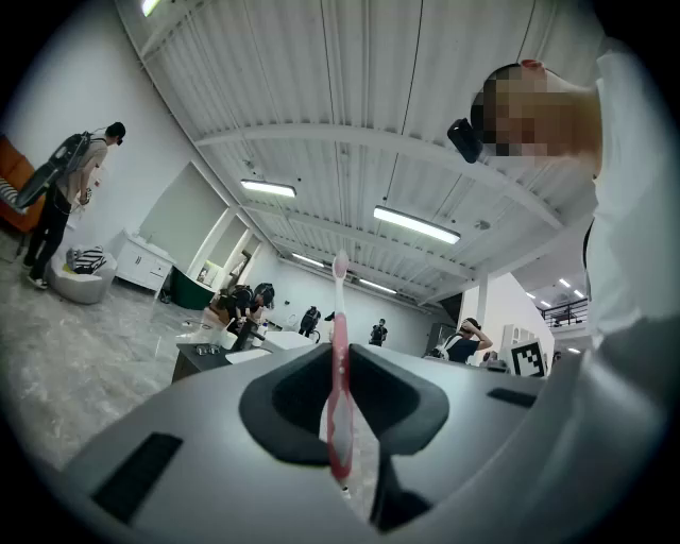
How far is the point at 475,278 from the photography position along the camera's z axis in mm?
2505

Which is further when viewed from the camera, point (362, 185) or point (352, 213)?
point (352, 213)

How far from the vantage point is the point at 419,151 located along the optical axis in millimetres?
1196

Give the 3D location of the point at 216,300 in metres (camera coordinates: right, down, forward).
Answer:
(-3.061, 0.832, 3.386)

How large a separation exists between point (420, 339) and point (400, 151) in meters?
5.24

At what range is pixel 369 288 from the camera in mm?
5125

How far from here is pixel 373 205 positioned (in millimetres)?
2351

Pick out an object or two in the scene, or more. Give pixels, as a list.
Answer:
- toothbrush (338,361)

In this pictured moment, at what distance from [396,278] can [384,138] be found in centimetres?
373.9

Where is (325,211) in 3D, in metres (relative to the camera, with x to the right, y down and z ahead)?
(-0.254, -1.067, 2.993)

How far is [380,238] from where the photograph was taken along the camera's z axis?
301.0 cm

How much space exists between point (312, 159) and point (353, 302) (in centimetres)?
420.3

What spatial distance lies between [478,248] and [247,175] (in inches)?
173.75

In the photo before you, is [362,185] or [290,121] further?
[362,185]

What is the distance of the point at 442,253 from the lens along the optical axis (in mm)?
2664

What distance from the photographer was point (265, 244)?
5217 mm

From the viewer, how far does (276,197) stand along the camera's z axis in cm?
307.5

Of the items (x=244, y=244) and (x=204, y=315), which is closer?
(x=204, y=315)
